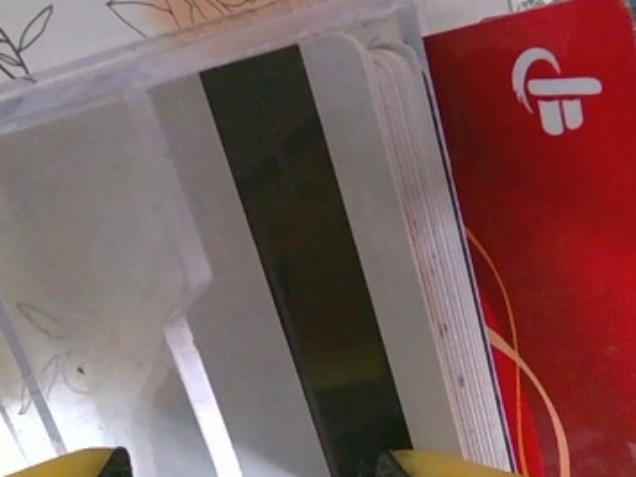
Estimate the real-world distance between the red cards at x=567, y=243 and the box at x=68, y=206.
Estimated: 6.6 centimeters.
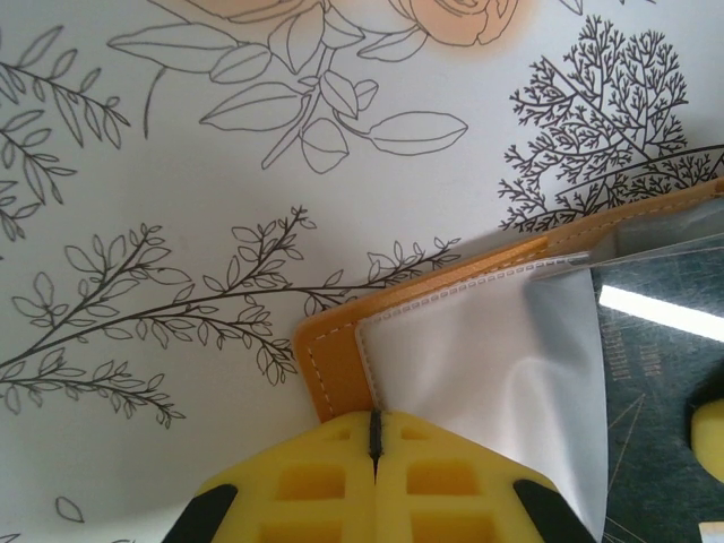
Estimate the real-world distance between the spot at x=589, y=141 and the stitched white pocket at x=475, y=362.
Estimated: 5.5 centimeters.
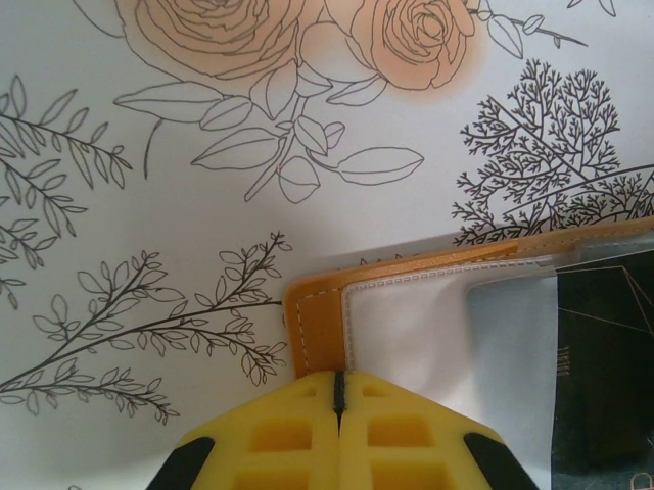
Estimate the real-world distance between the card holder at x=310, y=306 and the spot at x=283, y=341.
Estimated: 1.1 centimeters.
